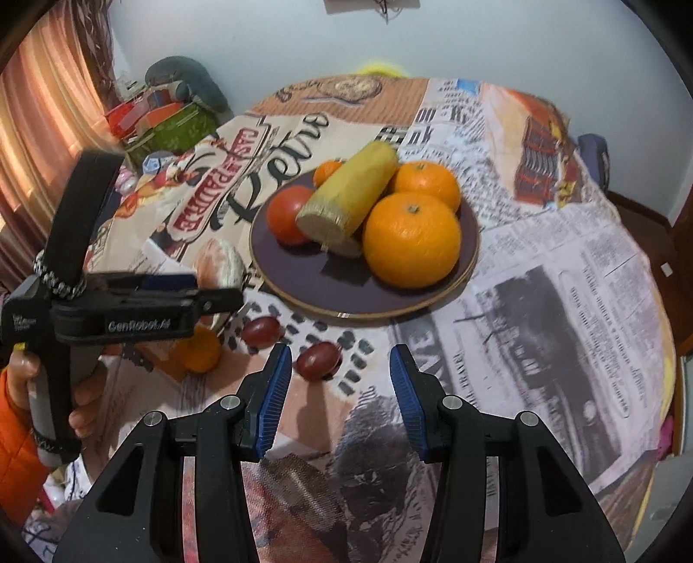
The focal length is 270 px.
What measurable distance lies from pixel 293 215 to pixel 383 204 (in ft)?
0.221

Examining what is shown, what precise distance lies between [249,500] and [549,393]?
0.641 ft

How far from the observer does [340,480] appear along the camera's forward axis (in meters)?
0.120

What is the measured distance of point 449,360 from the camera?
15.3 cm

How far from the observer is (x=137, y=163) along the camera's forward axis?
114.2cm

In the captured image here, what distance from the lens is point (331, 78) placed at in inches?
17.97

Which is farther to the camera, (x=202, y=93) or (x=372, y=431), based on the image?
(x=202, y=93)

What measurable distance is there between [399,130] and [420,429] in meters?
0.401

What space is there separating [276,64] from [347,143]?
116.6cm

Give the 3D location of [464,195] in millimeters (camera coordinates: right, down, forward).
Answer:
(125, -90, 234)

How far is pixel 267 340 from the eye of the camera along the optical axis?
173mm

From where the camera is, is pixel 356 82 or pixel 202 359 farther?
pixel 356 82

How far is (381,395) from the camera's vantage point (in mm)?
150

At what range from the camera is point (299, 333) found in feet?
0.596

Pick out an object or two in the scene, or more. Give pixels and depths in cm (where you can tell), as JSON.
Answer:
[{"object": "dark purple plate", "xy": [303, 286], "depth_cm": 19.2}, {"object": "small mandarin", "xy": [328, 171]}, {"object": "large orange", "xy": [412, 241], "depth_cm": 15.0}, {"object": "tabletop", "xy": [542, 269], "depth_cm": 17.3}]

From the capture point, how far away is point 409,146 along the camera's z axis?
31.7cm

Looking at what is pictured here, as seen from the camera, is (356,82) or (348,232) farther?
(356,82)

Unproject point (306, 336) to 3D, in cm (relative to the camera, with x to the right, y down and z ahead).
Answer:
(-2.2, 3.4, 17.9)
